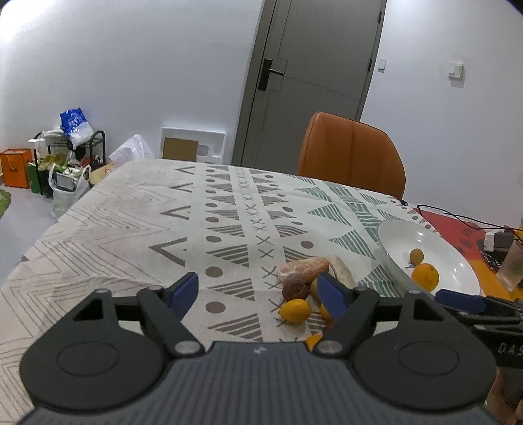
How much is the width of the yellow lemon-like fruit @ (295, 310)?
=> about 2.6 cm
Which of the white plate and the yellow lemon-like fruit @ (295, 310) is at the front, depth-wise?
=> the yellow lemon-like fruit
